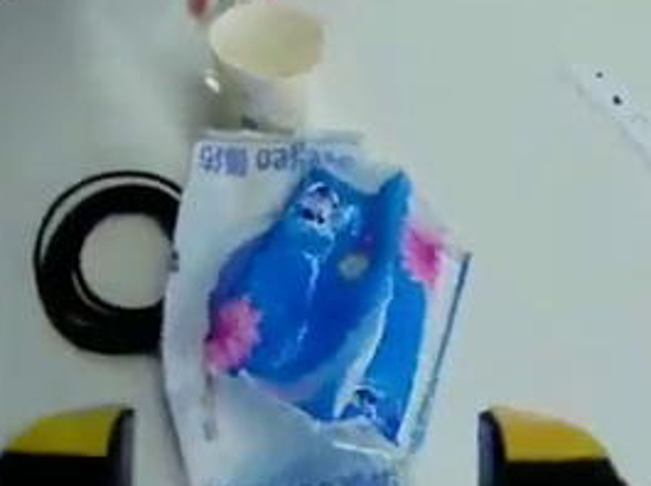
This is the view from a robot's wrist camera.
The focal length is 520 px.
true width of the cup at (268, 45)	55 mm
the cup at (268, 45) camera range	285 mm
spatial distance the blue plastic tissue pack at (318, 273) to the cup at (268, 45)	130 mm
